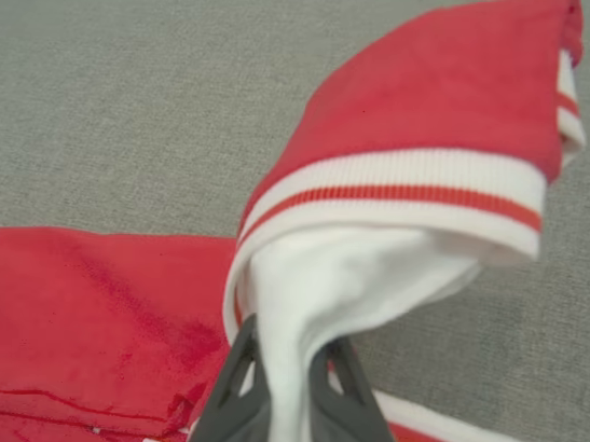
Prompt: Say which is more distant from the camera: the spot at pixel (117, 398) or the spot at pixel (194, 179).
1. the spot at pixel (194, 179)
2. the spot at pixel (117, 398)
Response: 1

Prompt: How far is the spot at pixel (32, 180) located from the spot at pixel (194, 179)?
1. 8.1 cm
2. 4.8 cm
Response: 1

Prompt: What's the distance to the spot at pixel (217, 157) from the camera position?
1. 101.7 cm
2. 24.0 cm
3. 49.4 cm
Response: 2

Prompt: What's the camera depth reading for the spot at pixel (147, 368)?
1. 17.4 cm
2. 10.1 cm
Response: 1

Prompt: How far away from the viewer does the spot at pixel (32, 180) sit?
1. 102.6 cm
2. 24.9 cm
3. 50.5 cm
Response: 2

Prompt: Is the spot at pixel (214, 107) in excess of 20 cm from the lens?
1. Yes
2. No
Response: 1

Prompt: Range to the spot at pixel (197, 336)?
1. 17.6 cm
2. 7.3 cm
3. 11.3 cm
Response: 1

